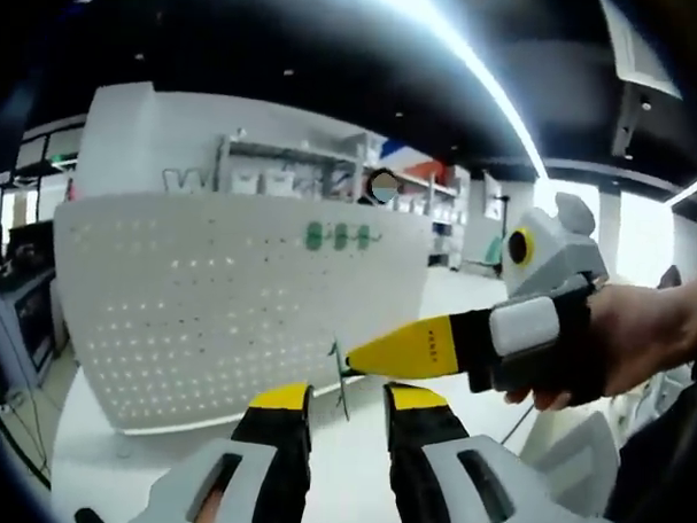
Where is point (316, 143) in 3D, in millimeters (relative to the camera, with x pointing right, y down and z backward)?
(-420, -1564, -2958)

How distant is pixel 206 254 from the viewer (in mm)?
274

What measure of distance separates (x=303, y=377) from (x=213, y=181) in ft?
8.57

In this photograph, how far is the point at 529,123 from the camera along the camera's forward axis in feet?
7.71

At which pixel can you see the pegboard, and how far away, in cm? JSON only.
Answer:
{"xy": [238, 305], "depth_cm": 31.3}

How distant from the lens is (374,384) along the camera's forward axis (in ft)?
1.59

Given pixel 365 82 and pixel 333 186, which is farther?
pixel 333 186

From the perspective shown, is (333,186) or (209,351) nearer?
(209,351)

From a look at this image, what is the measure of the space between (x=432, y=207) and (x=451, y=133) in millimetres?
1335

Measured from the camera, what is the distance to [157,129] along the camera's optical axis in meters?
1.75

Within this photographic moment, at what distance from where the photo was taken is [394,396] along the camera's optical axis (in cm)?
9.0

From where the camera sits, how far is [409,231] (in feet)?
1.69

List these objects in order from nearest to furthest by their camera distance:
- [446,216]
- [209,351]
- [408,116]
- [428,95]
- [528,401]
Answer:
[209,351]
[528,401]
[428,95]
[408,116]
[446,216]

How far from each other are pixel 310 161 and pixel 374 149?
885 mm

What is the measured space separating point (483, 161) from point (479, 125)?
1296 mm

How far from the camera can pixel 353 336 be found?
1.523 feet

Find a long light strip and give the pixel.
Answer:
[486, 82]

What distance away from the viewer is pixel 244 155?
2.36 metres

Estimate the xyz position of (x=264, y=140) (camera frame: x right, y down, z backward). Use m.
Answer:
(-0.799, -1.172, -2.048)
